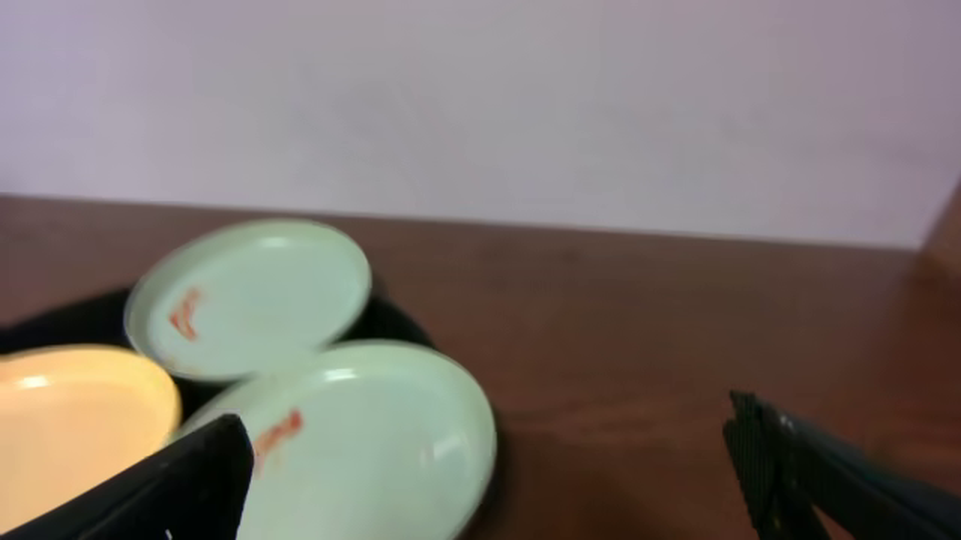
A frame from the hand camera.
[request] Figure out whether the black tray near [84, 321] lies left or right of the hand. Tell me briefly.
[reply] left
[request] If the gripper moves 0.4 metres in the direction it points, is it still short of the yellow plate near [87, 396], or not?
[reply] No.
[request] If the end effector travels 0.1 metres straight along where it's pointed, does it stop short of the black tray?
[reply] Yes.
[request] right of the claw: the yellow plate?
[reply] No.
